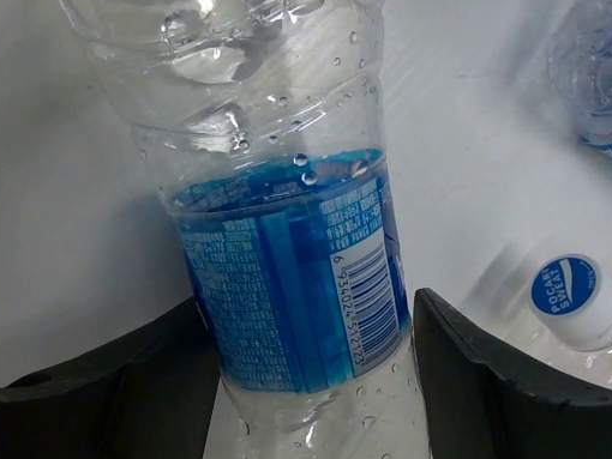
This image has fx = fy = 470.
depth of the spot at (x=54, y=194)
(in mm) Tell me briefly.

Measured from the camera, the spot at (x=54, y=194) is 134 millimeters away.

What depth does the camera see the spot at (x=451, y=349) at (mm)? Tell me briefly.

The spot at (x=451, y=349) appears at a camera distance of 104 millimeters.

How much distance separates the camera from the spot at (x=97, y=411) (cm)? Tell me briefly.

The z-distance from the camera to the spot at (x=97, y=411) is 7.6 centimeters.

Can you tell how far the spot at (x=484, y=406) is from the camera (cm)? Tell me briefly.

The camera is separated from the spot at (x=484, y=406) by 8.2 centimeters.

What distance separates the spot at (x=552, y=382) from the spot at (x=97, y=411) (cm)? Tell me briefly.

The 3D distance between the spot at (x=552, y=382) and the spot at (x=97, y=411) comes to 7.2 centimeters.

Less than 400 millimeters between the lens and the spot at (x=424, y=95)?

Yep

